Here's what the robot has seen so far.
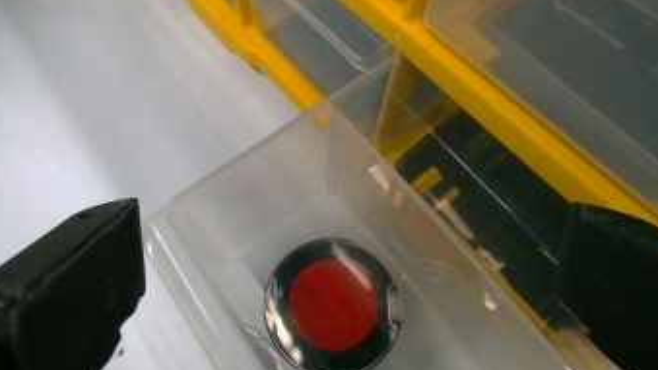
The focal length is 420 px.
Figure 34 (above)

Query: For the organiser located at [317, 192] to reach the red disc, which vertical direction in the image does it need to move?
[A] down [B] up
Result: A
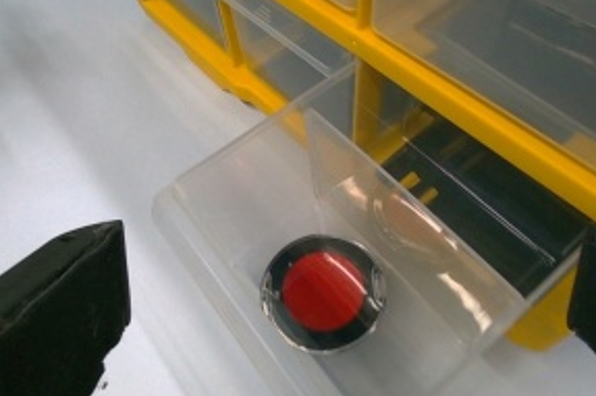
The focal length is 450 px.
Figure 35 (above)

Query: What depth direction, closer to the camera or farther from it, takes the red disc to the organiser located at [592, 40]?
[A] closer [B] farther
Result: A
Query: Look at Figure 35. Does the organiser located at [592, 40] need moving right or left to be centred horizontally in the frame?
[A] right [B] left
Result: B
